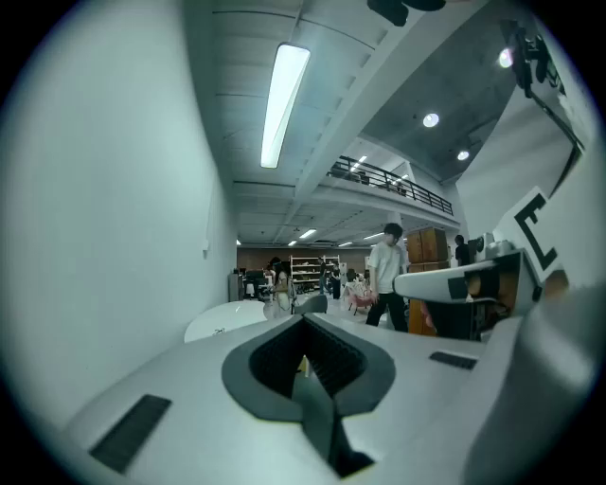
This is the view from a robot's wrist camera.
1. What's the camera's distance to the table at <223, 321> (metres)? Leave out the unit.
0.89
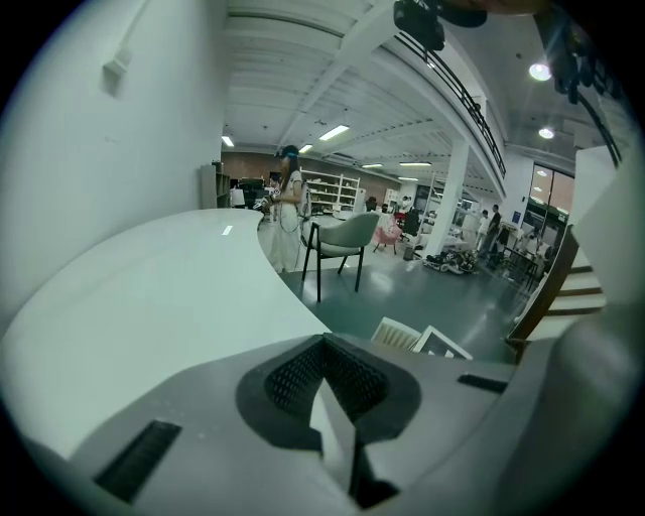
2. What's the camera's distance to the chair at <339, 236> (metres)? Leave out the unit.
1.03
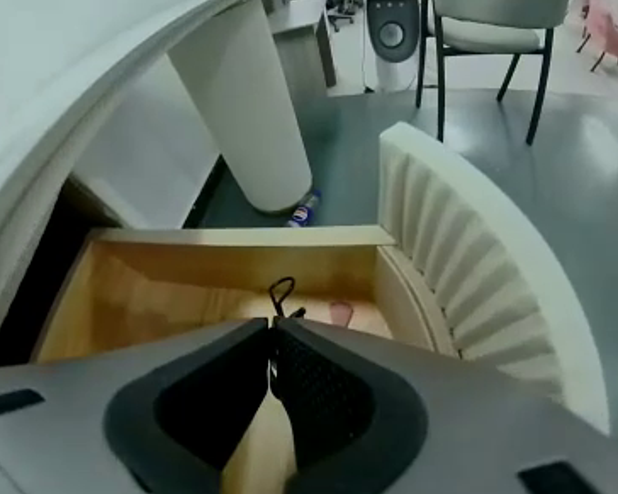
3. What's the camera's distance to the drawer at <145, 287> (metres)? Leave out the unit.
0.27
